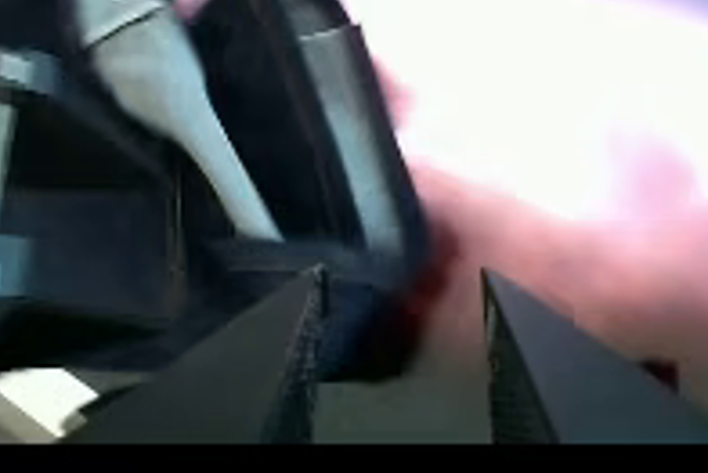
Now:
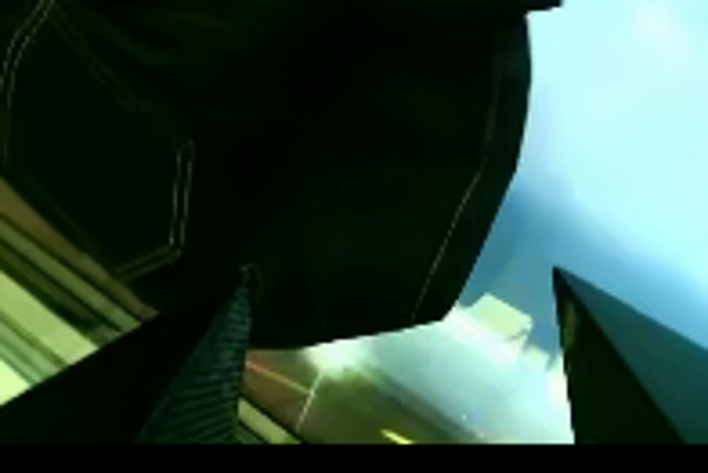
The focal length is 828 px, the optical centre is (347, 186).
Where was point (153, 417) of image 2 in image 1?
on the gripper
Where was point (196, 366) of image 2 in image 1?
on the gripper
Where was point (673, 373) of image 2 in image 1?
on the gripper
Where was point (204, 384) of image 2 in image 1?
on the gripper
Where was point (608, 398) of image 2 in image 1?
on the gripper
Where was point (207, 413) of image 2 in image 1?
on the gripper
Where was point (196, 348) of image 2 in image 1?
on the gripper
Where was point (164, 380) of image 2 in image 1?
on the gripper
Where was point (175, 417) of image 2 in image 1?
on the gripper
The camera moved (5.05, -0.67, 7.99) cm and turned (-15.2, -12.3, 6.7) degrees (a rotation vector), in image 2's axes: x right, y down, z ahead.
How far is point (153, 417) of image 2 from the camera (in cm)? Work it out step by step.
Match in image 1: it moves with the camera, so can't triangulate
Estimated depth ~ 12.4 cm
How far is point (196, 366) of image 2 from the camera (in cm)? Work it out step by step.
Match in image 1: it moves with the camera, so can't triangulate
Estimated depth ~ 13.9 cm
